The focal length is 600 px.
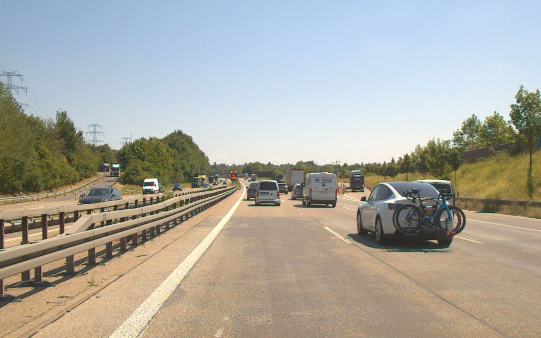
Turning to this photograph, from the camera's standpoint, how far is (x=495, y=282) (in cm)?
935

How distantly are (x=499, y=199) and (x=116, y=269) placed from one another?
3081 centimetres

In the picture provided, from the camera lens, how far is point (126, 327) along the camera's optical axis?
630cm

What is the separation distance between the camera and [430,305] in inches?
295

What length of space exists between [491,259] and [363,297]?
5434 mm

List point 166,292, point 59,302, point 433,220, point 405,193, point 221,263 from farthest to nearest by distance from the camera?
point 405,193 > point 433,220 > point 221,263 > point 166,292 > point 59,302

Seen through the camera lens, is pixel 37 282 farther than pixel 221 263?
No

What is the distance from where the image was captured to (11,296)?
734 centimetres

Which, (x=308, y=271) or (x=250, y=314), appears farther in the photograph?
(x=308, y=271)

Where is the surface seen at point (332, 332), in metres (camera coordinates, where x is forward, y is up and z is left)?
(6.11, -1.60, -0.64)

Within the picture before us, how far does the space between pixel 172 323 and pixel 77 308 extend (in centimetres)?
143

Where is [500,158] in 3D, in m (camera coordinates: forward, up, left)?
(58.89, 1.01, -22.65)

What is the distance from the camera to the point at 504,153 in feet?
193

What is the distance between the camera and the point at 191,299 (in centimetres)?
779

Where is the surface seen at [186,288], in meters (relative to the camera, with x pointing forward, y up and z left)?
(8.64, -1.65, 1.23)

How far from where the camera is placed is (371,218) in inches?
676

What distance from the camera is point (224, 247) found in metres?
14.3

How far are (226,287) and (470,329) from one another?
3667mm

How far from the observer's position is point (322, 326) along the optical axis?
641 cm

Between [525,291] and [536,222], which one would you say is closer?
[525,291]

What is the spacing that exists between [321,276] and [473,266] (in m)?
3.18

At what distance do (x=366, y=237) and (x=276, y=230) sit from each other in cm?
329

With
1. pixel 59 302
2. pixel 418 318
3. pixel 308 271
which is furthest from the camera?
pixel 308 271
